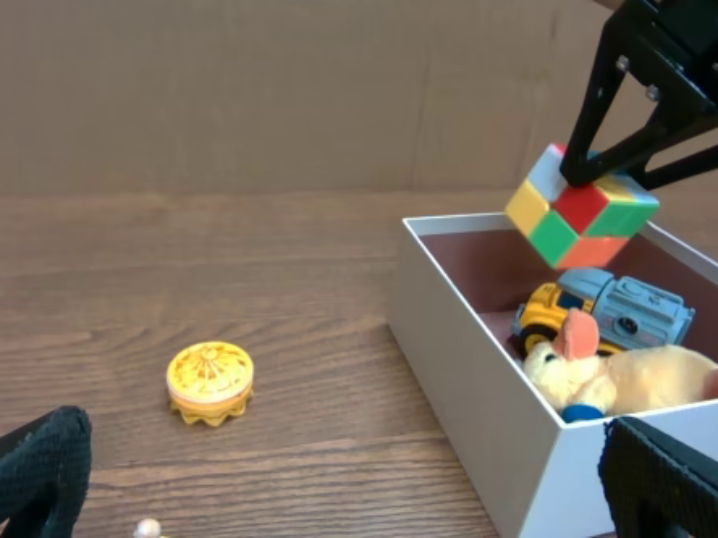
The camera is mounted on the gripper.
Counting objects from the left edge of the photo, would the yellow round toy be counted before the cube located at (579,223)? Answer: Yes.
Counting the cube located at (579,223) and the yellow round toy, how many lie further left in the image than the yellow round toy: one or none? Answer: None.
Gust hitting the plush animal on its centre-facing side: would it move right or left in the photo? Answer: Right.
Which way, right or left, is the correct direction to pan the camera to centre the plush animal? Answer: Right.
